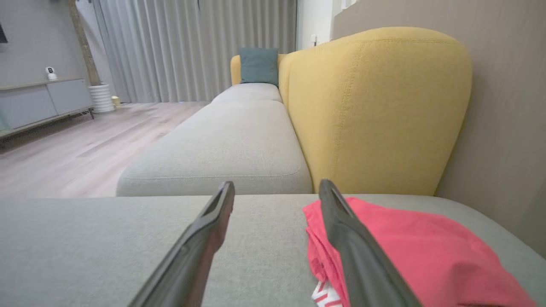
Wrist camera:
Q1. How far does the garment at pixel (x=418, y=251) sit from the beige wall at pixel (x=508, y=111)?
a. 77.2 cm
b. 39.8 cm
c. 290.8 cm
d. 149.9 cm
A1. b

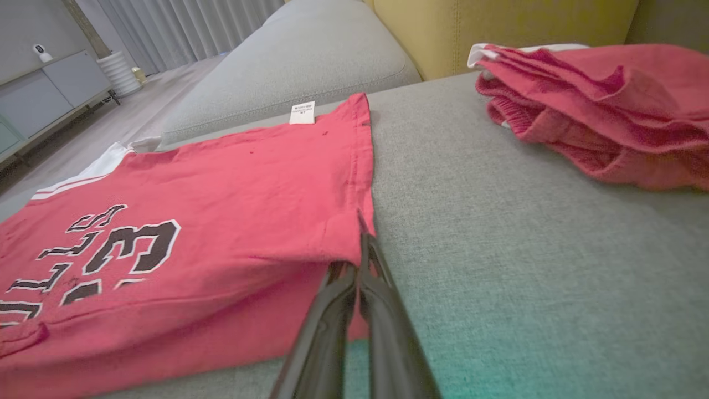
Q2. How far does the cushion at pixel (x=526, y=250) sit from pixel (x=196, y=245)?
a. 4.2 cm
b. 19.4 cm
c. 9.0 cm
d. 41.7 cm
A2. b

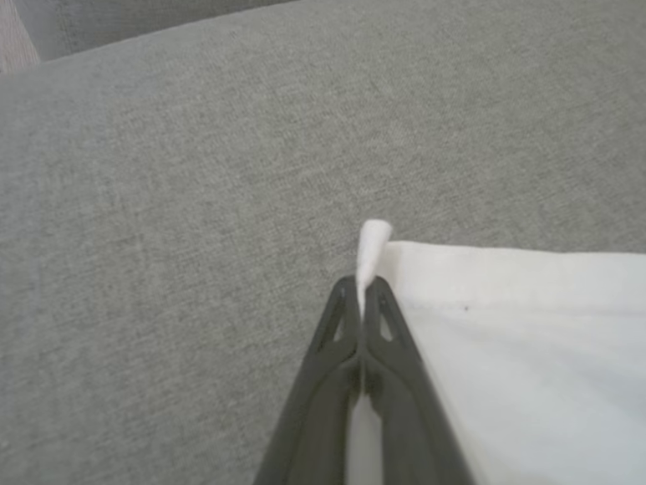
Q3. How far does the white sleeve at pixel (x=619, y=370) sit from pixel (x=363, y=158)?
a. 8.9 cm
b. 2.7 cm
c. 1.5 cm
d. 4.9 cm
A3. a

